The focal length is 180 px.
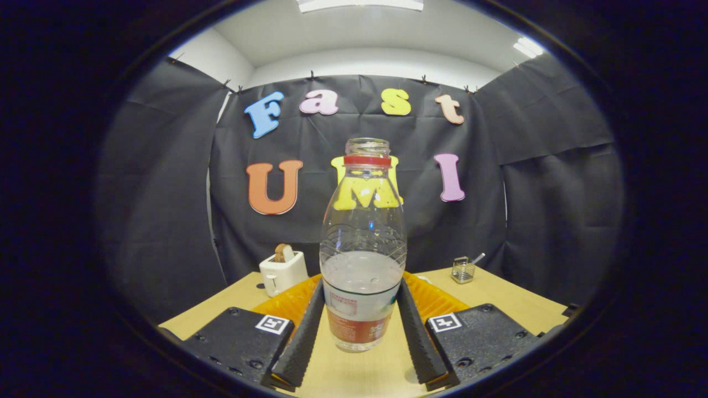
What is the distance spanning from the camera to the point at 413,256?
2.805 ft

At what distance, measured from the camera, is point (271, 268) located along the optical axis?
0.506 metres

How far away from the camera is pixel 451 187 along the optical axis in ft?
2.980

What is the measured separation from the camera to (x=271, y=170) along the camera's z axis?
83.8 centimetres

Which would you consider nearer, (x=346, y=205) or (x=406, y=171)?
(x=346, y=205)

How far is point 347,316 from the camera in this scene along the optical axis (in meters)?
0.102

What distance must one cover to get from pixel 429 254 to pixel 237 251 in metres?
1.023

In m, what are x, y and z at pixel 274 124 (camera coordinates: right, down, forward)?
(-0.493, -0.550, 0.875)

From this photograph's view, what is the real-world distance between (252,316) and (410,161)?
0.983m

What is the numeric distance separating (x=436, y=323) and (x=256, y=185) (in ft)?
3.137

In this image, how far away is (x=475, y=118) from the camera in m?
0.979

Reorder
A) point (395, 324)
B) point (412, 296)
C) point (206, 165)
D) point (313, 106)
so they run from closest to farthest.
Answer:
point (412, 296), point (395, 324), point (206, 165), point (313, 106)

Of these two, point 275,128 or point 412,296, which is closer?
point 412,296

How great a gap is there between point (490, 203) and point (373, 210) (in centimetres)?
114.8

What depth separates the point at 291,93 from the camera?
0.908 meters

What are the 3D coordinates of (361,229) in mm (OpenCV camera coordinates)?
(1, 14, 95)

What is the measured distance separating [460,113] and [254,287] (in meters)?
1.690

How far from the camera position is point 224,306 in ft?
1.279

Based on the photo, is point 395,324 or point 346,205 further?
point 395,324

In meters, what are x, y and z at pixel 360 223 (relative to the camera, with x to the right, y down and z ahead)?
(0.001, 0.011, 0.096)

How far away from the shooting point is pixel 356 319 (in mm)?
101

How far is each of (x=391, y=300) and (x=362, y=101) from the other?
1165mm

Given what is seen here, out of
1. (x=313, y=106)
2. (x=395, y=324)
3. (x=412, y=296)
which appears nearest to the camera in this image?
(x=412, y=296)
